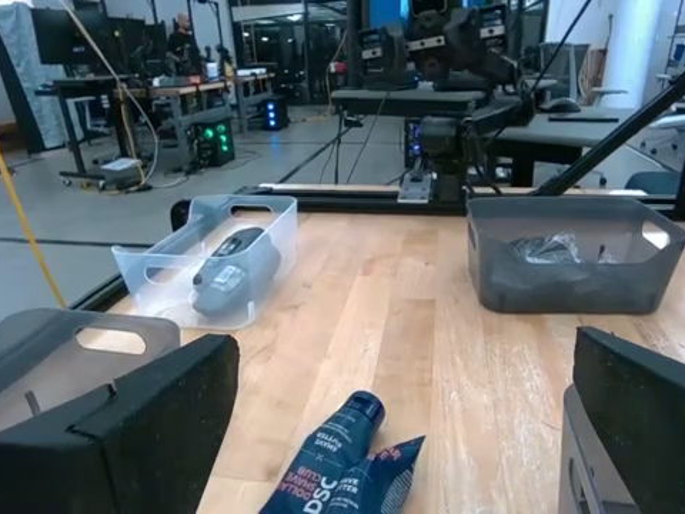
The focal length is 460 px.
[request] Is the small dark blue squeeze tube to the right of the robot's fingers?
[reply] no
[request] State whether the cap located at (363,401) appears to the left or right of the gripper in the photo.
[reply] left
